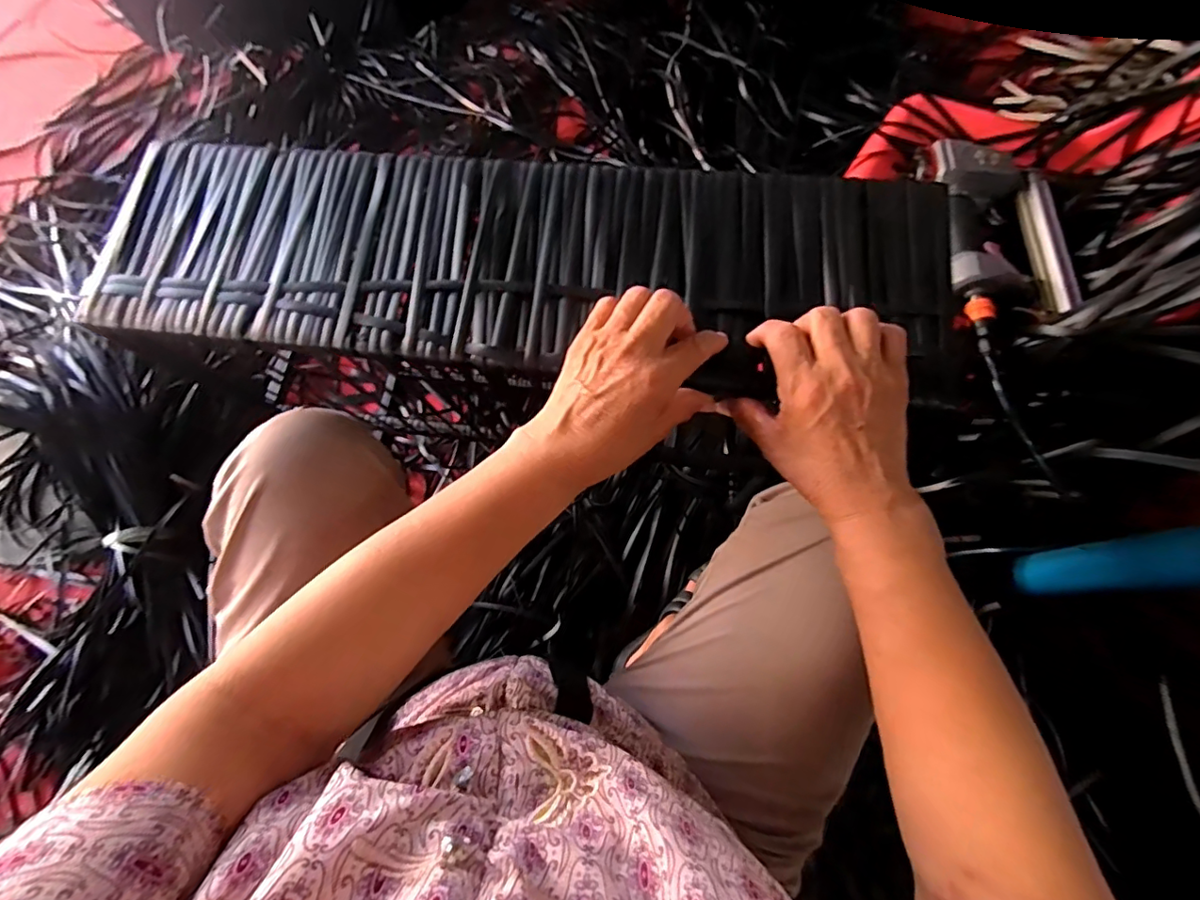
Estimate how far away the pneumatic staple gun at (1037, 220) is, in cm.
61.6
